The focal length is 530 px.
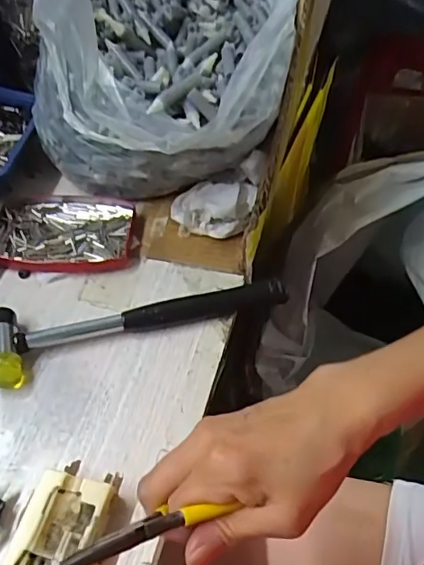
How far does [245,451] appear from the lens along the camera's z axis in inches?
9.01

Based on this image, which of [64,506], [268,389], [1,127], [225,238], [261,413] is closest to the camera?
[261,413]

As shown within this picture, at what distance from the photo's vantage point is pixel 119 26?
45.9cm

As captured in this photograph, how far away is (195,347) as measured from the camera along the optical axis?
0.400 m

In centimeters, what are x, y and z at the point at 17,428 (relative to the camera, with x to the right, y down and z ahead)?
(-13.7, 10.4, 35.8)

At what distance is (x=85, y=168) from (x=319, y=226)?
28.4 centimetres

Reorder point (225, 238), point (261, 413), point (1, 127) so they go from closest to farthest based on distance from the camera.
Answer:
point (261, 413) → point (225, 238) → point (1, 127)

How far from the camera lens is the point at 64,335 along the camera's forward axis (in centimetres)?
39.4

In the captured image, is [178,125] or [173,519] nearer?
[173,519]

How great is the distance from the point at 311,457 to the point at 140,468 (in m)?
0.149

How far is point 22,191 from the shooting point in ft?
1.778

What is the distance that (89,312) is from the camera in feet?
1.393

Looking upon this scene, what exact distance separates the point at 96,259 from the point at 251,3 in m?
0.254

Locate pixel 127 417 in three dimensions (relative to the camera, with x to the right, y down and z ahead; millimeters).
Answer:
(-61, 97, 363)

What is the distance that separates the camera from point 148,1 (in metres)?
0.499

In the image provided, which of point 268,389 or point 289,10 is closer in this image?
point 289,10

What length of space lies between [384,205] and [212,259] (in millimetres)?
253

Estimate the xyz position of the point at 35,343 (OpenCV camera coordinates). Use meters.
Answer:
(-0.133, 0.048, 0.391)

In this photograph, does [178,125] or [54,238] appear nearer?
[178,125]

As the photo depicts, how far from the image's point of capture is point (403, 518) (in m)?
0.401

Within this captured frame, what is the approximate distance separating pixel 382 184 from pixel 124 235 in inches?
12.54

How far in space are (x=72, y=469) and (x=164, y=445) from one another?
0.207 feet

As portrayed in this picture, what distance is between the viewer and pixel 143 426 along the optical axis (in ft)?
1.181
